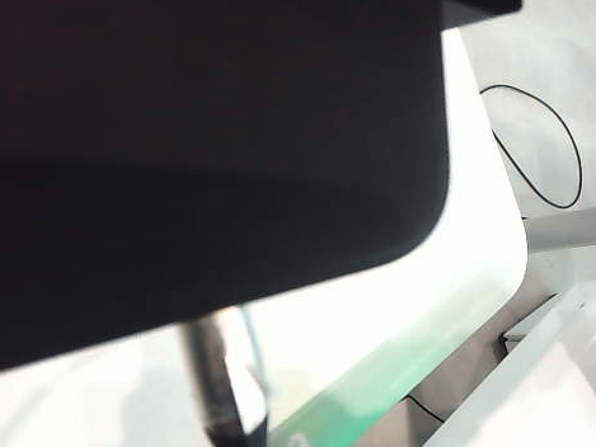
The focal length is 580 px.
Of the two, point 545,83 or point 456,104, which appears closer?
point 456,104

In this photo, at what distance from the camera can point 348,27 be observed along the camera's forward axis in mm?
73

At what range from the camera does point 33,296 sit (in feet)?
0.204

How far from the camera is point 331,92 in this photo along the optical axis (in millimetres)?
73

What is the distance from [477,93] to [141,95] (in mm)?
408

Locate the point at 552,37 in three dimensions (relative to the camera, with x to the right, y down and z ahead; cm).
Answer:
(80.8, -59.2, 182.2)

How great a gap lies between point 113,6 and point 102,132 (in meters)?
0.013

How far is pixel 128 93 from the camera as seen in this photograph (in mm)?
63

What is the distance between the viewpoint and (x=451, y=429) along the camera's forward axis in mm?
280

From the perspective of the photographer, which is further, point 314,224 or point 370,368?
point 370,368

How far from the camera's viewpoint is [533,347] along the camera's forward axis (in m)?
0.328

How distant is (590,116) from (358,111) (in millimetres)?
2100

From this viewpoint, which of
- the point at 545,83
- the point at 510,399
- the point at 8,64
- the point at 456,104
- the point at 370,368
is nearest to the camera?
the point at 8,64

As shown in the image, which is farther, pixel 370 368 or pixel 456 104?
pixel 456 104

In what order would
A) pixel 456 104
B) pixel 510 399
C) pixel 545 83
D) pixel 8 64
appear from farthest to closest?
pixel 545 83 → pixel 456 104 → pixel 510 399 → pixel 8 64

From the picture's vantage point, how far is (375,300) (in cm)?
33.3

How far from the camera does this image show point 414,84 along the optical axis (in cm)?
7.9

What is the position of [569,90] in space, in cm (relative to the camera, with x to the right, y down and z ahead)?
(87.4, -42.7, 183.8)

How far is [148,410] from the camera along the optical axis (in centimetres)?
24.0

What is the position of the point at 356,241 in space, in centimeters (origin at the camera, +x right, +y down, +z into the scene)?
(0.8, 0.3, 7.8)

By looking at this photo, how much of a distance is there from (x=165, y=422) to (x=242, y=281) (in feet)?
0.635
